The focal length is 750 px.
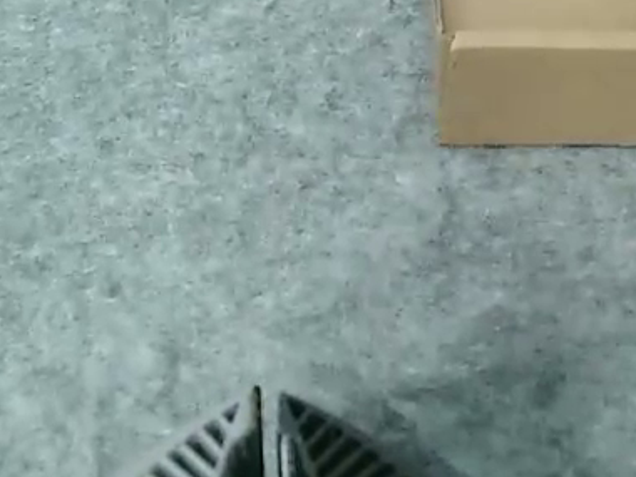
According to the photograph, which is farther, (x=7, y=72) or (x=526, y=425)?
(x=7, y=72)

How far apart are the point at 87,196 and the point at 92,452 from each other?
7.3 centimetres

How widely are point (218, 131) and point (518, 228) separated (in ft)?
0.29

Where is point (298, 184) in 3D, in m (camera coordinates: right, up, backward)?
(-0.005, 0.015, -0.211)

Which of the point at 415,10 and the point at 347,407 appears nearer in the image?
the point at 347,407

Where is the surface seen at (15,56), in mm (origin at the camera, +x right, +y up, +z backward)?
(-95, 57, -246)

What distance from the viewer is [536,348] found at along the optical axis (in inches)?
7.24

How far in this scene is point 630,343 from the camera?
18.4 centimetres

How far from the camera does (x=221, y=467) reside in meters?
0.10

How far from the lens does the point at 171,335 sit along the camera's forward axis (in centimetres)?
18.8

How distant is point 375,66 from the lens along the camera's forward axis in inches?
9.18

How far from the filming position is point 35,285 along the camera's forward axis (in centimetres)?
19.9

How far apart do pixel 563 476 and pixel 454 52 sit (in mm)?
109

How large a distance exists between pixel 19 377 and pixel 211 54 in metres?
0.11

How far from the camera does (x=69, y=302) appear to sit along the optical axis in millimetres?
195

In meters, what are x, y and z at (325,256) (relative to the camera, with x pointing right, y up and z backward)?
(0.002, -0.005, -0.198)

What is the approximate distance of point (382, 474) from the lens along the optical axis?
10.4 centimetres

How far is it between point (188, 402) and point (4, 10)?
6.11 inches

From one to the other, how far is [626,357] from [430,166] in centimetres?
7.3

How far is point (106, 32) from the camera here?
0.814 ft
